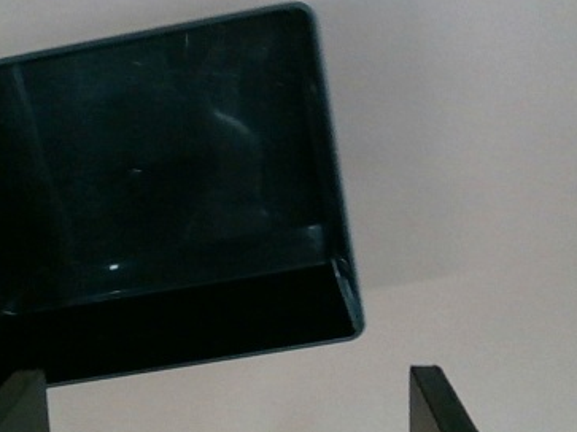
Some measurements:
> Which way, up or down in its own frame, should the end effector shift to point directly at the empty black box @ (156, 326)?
In the gripper frame, pointing straight at the empty black box @ (156, 326) requires the gripper to move down.
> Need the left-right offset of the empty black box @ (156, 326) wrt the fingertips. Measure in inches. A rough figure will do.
From here, 3 inches left.
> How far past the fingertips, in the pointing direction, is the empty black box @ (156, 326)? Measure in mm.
The empty black box @ (156, 326) is 321 millimetres ahead.
